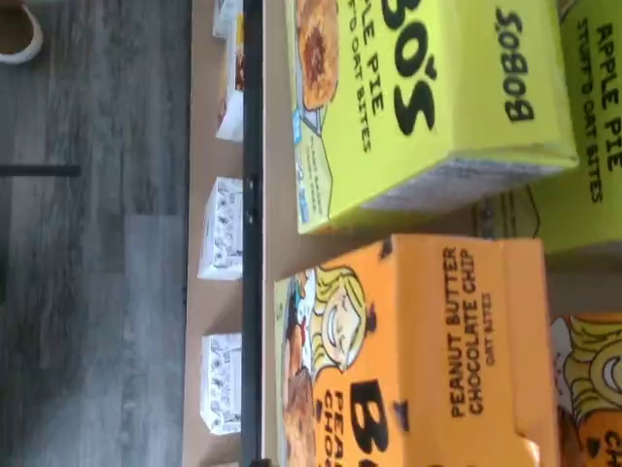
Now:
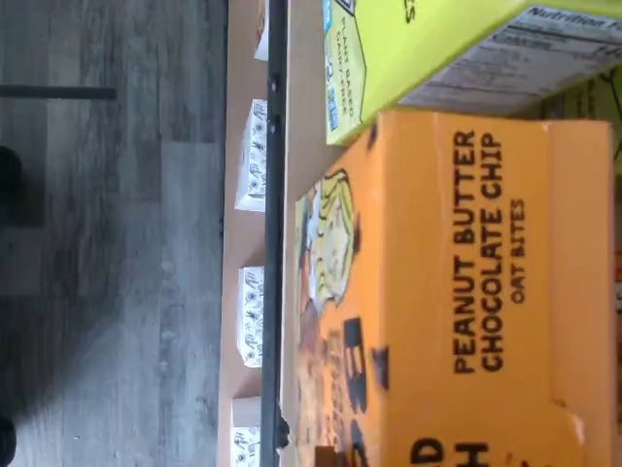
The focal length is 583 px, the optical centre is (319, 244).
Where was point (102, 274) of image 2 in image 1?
[64, 346]
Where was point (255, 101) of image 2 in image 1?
[218, 179]
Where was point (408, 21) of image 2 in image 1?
[366, 151]
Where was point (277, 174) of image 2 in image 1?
[255, 259]
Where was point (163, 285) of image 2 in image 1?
[125, 355]
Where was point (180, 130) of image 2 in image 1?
[143, 204]
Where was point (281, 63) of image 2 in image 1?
[258, 166]
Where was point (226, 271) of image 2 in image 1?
[189, 339]
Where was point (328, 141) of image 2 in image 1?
[300, 231]
